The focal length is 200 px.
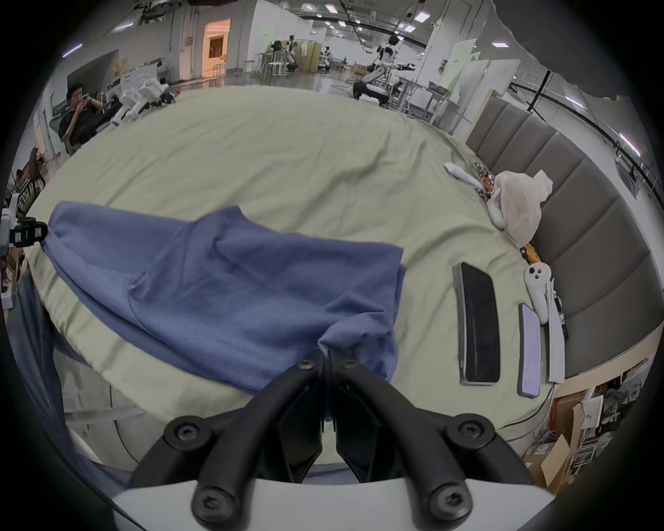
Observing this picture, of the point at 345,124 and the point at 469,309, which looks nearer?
the point at 469,309

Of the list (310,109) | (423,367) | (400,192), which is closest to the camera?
(423,367)

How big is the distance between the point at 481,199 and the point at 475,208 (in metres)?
0.094

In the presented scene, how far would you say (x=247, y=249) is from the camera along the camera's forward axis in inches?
6.52

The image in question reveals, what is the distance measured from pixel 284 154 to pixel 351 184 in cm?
12.9

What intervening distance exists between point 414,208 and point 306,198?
167mm

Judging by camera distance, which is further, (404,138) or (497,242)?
(404,138)

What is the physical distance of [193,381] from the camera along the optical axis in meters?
0.115

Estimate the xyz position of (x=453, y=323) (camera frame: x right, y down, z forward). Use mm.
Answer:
(143, 67, 196)

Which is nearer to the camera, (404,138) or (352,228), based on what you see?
(352,228)

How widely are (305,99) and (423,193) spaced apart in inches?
23.55

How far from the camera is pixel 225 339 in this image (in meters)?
0.130

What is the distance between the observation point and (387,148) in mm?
393

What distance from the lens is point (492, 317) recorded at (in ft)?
0.678

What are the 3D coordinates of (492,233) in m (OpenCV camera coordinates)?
(0.337, -0.070, 0.322)

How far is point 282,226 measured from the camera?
0.694 ft

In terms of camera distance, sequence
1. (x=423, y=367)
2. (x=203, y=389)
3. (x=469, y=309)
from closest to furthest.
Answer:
(x=203, y=389) < (x=423, y=367) < (x=469, y=309)

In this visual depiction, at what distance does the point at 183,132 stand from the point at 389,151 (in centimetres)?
48.6

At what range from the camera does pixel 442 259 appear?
241mm

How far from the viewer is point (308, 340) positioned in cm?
13.7

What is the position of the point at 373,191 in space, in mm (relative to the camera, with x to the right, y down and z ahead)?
(62, -114, 282)

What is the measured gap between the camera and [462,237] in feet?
0.918

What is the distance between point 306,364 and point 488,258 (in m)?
0.346
